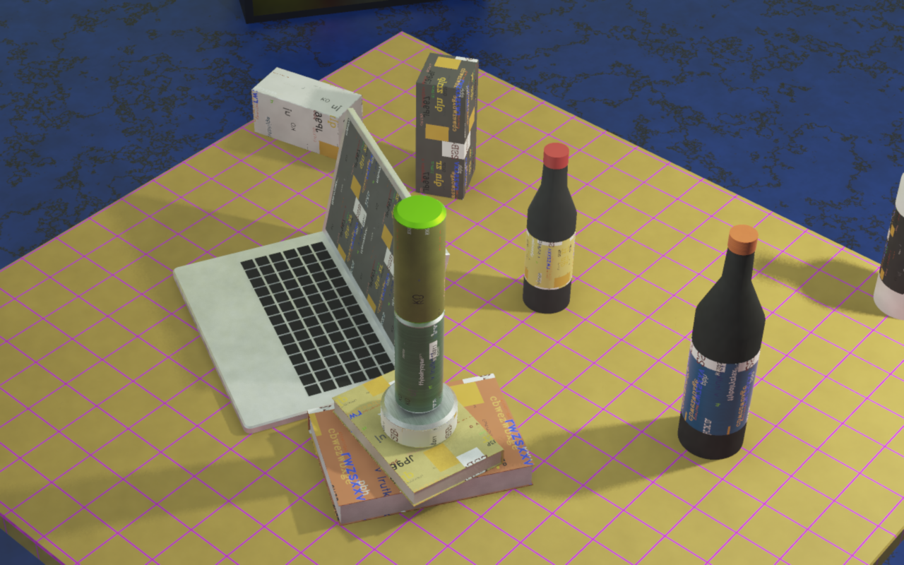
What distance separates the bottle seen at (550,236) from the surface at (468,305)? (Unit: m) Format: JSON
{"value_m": 0.16}
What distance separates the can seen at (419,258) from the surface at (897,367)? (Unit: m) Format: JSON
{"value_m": 0.68}
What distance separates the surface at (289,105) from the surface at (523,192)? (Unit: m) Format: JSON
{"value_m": 0.35}
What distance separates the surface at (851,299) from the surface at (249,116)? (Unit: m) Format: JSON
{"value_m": 1.65}
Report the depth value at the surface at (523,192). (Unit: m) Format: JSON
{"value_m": 2.29}
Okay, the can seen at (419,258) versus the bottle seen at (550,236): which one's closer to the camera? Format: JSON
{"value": "can"}
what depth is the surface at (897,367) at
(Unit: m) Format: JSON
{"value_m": 2.04}
